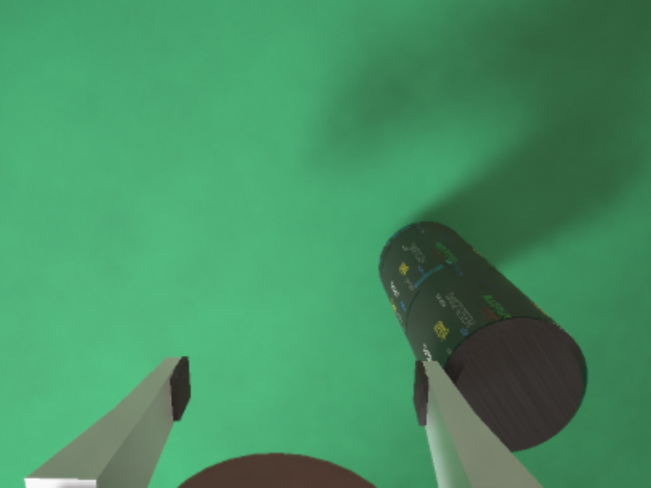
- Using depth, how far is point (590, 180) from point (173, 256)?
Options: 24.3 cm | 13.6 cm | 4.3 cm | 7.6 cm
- 24.3 cm
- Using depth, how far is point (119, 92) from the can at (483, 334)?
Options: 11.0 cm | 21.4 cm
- 21.4 cm
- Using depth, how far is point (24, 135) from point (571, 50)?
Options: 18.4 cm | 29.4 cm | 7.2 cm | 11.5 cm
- 29.4 cm
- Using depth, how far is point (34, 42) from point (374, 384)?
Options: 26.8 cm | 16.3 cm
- 26.8 cm
